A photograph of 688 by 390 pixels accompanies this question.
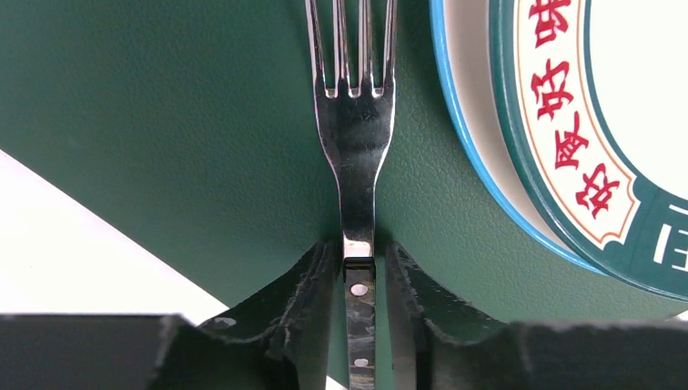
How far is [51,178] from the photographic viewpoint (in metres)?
0.139

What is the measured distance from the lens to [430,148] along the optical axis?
5.04 inches

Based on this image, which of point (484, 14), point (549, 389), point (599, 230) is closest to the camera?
point (549, 389)

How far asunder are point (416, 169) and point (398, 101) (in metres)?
0.025

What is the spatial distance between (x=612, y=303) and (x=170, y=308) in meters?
0.191

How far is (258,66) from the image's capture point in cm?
11.7

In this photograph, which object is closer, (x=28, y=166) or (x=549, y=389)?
(x=549, y=389)

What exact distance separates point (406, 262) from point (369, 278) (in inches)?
1.26

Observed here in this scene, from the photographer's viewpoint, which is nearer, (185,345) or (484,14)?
(185,345)

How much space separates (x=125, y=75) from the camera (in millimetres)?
120

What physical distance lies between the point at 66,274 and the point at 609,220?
0.644 ft

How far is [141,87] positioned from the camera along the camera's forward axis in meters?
0.121

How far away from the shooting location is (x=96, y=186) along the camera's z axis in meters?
0.140

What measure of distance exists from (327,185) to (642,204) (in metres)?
0.097

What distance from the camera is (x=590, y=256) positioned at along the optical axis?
0.107 meters

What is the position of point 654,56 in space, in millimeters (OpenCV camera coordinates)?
(80, -36, 97)

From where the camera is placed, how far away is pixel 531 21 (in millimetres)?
82

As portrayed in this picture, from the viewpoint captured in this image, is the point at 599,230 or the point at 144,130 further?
the point at 144,130

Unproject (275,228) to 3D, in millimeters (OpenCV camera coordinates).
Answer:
(-25, 12, 147)

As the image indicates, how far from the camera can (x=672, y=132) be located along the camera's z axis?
0.349 feet

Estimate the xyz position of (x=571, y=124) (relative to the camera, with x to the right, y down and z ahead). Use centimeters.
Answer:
(5.8, -1.8, 9.7)

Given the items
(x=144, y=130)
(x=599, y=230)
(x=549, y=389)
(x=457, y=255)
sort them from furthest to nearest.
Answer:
(x=457, y=255), (x=144, y=130), (x=599, y=230), (x=549, y=389)

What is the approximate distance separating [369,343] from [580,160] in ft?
0.338
